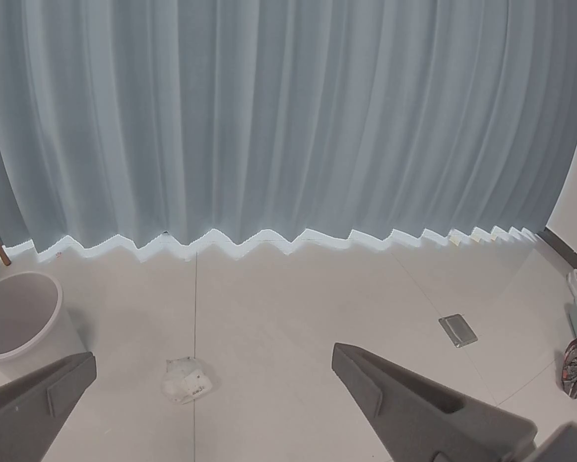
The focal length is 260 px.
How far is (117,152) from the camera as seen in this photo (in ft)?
1.99

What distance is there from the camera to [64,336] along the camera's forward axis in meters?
0.34

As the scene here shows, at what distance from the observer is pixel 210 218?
0.88 m

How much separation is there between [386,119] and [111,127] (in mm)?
835

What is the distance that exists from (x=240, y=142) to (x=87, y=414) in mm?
781

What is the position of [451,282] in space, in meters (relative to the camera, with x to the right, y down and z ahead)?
(0.648, 0.195, 0.961)

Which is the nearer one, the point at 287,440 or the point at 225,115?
the point at 287,440

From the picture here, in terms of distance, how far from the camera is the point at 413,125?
82.7 cm

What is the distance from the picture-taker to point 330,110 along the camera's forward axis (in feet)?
2.41

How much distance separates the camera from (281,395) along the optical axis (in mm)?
528

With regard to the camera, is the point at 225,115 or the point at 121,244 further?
the point at 121,244

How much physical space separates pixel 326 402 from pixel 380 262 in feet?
1.94

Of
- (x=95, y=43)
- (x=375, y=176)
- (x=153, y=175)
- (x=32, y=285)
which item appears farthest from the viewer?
(x=375, y=176)

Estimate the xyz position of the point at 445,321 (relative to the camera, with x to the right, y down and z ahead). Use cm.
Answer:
(52.9, 28.6, 79.3)

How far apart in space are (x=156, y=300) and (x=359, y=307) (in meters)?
0.62

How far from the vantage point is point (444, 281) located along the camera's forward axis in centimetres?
96.1

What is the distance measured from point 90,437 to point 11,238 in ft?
2.75

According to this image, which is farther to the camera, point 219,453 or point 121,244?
point 121,244

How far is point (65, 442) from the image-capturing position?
0.29 meters

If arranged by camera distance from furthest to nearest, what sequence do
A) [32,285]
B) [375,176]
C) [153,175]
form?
[375,176]
[153,175]
[32,285]

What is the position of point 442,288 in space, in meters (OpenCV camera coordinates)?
(0.586, 0.206, 0.925)

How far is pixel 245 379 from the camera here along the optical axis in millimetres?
541

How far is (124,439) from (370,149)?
1013 mm
